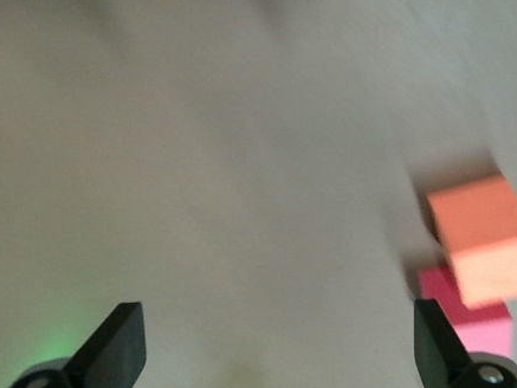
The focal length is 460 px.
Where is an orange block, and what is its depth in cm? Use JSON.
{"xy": [492, 243], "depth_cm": 30.4}
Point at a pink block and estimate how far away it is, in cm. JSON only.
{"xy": [485, 329], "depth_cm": 35.2}
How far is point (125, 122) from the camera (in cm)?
30.9
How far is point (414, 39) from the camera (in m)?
0.283
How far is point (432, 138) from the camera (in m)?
0.324
